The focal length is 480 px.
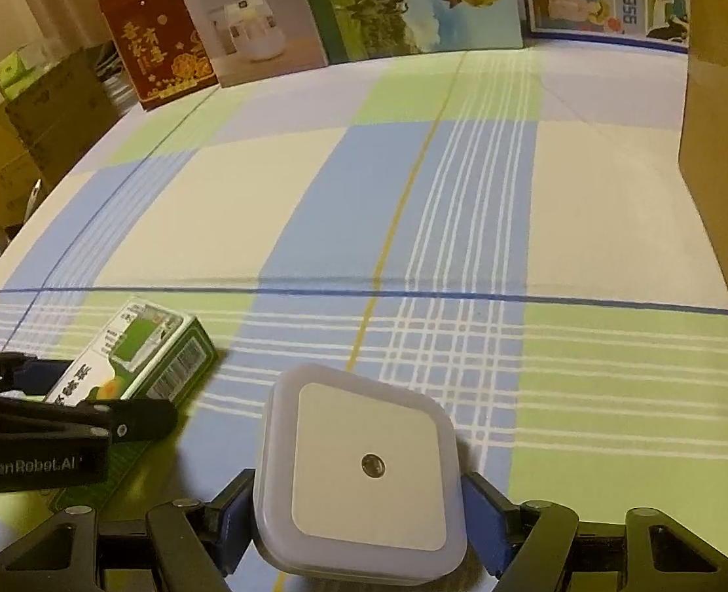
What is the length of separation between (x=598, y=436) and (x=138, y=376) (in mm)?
196

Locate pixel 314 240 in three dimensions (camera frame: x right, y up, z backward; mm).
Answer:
(-28, 32, -283)

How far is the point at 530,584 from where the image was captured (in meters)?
0.062

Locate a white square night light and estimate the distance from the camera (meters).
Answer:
(362,473), 0.119 meters

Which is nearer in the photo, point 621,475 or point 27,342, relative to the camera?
point 621,475

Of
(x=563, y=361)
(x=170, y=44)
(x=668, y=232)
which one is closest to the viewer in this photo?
(x=563, y=361)

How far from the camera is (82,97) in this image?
1.078 m

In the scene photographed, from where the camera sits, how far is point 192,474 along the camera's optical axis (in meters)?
0.195

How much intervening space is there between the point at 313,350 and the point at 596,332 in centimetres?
12.9

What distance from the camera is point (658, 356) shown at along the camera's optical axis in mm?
182

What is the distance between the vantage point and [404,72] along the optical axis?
1.403 feet

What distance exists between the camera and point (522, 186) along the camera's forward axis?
0.905 ft

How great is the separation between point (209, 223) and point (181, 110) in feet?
0.881

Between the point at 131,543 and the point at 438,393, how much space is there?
0.462ft

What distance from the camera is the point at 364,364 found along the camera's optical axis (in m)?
0.216

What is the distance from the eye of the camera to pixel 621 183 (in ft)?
0.852

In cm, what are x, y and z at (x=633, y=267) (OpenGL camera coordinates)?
(13.2, 1.8, -21.7)

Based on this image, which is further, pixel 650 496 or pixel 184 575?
pixel 650 496
